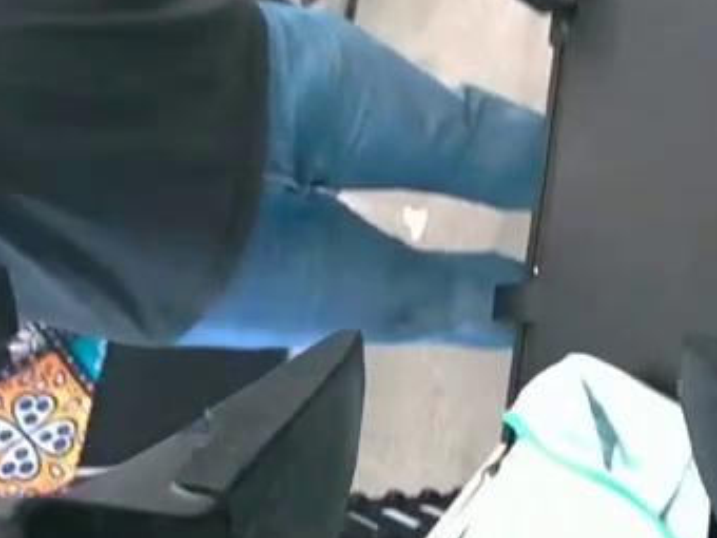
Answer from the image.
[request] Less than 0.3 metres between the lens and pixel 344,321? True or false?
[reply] false
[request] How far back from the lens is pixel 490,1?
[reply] 1.79 metres
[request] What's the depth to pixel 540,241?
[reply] 0.42 metres
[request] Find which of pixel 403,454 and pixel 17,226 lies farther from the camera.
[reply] pixel 403,454
